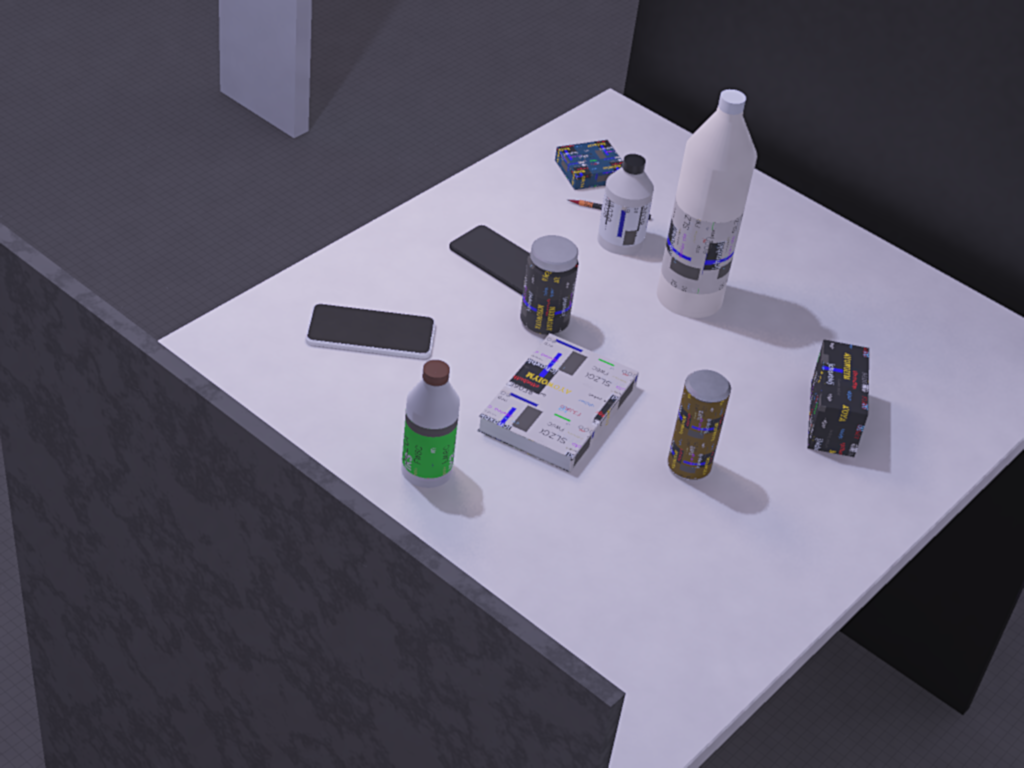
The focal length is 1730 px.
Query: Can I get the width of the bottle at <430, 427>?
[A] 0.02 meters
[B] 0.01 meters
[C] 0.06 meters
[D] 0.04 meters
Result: [C]
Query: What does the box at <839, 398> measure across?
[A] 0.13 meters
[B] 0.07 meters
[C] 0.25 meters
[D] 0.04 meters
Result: [B]
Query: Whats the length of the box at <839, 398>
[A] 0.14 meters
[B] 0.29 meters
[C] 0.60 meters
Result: [A]
